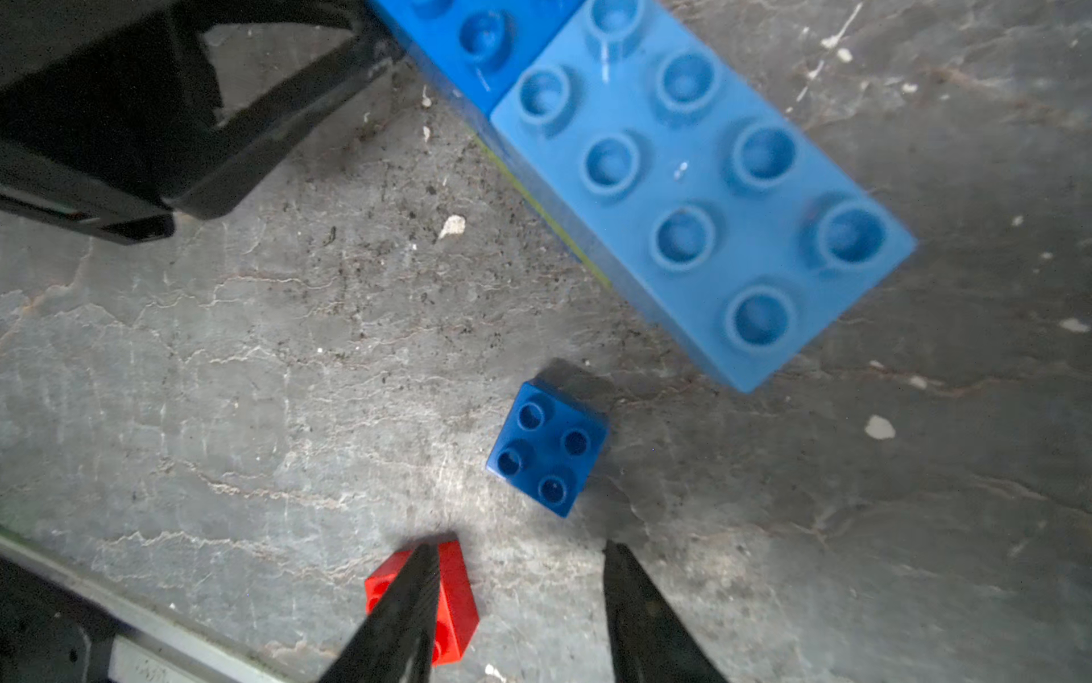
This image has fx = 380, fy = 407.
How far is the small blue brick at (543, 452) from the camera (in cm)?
11.9
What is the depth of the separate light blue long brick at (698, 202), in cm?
6.0
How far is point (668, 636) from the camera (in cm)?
6.4
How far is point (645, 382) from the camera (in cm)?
13.8
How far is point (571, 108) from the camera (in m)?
0.07
